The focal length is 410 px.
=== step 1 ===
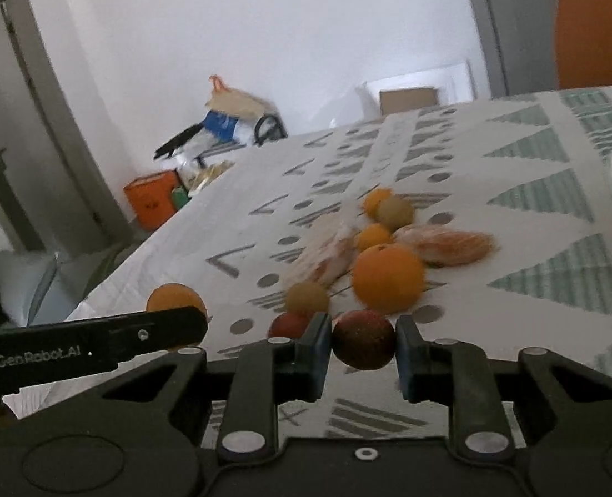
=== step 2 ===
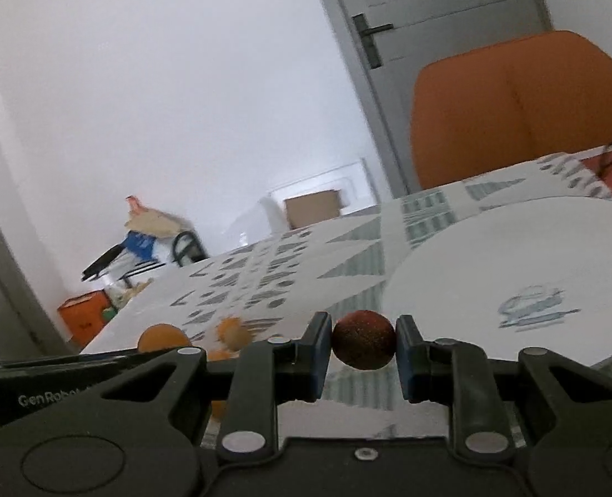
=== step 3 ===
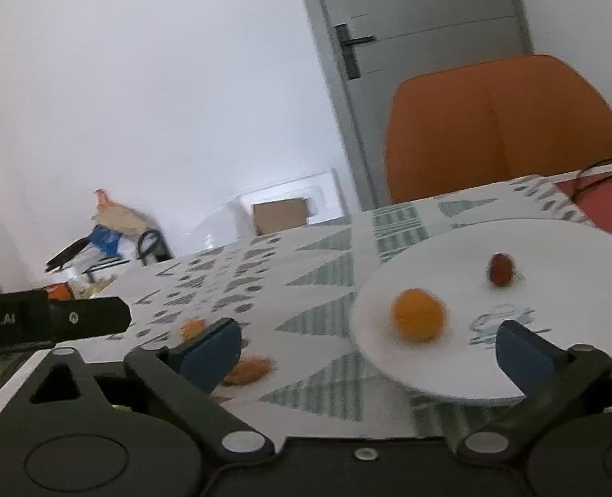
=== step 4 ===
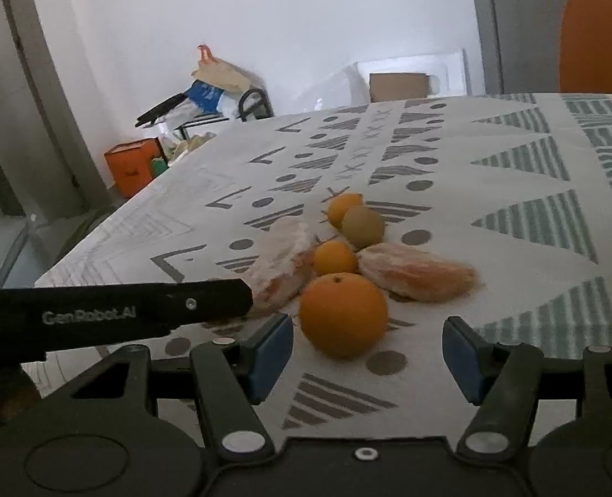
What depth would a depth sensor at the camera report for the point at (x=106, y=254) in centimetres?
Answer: approx. 35.6 centimeters
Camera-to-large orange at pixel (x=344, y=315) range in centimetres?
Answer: approx. 18.2 centimeters
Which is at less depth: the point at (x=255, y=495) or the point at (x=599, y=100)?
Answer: the point at (x=255, y=495)
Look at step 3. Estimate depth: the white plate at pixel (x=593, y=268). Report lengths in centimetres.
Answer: approx. 24.7 centimeters
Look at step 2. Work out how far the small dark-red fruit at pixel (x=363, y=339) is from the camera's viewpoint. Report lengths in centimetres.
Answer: approx. 12.1 centimeters
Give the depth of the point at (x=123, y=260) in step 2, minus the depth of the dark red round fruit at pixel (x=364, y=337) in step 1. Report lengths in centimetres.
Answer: 192.6 centimeters
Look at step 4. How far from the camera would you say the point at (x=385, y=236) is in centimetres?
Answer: approx. 26.0 centimeters
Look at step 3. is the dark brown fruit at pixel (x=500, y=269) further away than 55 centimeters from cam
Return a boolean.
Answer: false
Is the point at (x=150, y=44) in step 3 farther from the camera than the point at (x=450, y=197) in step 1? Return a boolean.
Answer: true
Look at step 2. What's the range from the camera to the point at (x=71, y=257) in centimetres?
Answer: approx. 239.8 centimeters
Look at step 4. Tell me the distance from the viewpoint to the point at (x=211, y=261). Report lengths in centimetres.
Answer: approx. 29.4 centimeters
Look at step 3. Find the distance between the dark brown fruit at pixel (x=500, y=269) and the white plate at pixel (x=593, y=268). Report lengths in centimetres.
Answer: approx. 7.5 centimeters
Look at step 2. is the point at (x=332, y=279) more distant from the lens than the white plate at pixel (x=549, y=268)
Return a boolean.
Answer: true
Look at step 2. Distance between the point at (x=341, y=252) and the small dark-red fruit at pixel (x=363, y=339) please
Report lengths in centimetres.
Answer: approx. 35.1 centimeters
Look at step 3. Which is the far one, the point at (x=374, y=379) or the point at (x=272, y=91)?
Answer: the point at (x=272, y=91)
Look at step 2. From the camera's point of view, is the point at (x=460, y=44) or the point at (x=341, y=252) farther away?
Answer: the point at (x=460, y=44)
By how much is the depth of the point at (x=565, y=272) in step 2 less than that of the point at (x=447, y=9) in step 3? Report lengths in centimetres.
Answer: 114.2 centimeters
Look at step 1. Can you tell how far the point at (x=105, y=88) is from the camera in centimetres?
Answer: approx. 232.8 centimeters
